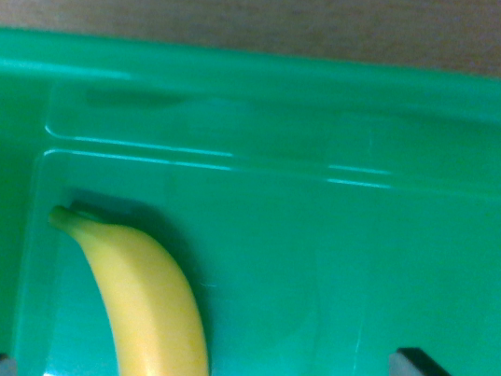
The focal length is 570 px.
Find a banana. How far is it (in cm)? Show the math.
Pixel: (147, 296)
Edges: (105, 303), (179, 269)
Size in the image = sqrt((179 - 105)**2 + (303 - 269)**2) = 81 px
Real size ~ 3.5 cm
Distance from the camera = focal length * real size / size in the image = 570 * 3.5 / 81 = 24.6 cm
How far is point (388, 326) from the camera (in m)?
0.27
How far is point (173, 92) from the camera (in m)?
0.14
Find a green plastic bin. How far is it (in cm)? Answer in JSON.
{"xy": [321, 196], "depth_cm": 26.6}
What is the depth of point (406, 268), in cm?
26.6
